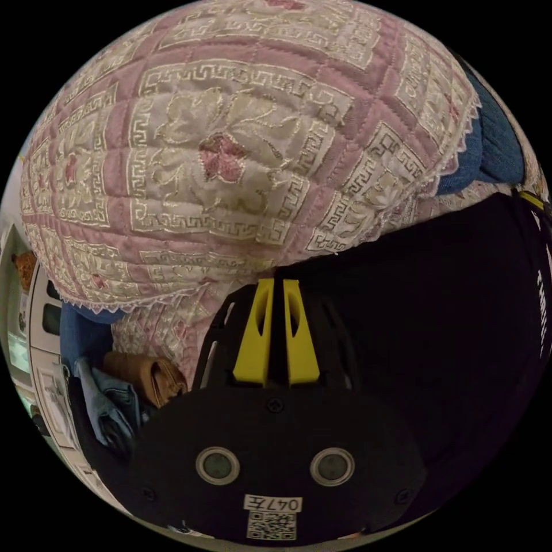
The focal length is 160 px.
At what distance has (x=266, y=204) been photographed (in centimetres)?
15.4

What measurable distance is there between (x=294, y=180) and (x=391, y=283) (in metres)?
0.210

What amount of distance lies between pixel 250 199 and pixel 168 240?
111mm

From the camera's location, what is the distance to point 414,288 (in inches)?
7.94

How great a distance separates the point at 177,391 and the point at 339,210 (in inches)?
16.92

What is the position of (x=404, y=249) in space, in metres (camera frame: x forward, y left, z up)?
(0.227, -0.221, 0.053)

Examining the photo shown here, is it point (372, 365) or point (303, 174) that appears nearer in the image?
point (303, 174)

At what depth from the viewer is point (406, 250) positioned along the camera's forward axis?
0.737 feet

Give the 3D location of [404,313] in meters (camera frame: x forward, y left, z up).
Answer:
(0.197, -0.192, -0.050)

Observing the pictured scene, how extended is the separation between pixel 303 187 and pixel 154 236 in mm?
178

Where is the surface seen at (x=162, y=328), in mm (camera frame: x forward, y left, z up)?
(352, 305, -129)

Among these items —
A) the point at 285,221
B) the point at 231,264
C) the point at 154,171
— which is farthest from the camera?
the point at 231,264

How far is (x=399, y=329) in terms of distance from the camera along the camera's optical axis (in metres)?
0.192

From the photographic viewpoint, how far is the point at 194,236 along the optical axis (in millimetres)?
171

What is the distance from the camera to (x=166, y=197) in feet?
0.413

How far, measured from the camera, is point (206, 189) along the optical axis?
0.131 metres

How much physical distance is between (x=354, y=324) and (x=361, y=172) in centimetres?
20.0

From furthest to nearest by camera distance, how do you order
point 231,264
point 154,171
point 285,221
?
point 231,264
point 285,221
point 154,171

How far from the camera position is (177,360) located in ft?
0.992

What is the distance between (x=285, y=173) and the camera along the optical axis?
0.428ft

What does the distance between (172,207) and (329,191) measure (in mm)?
165

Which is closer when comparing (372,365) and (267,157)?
(267,157)

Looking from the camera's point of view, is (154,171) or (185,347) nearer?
(154,171)
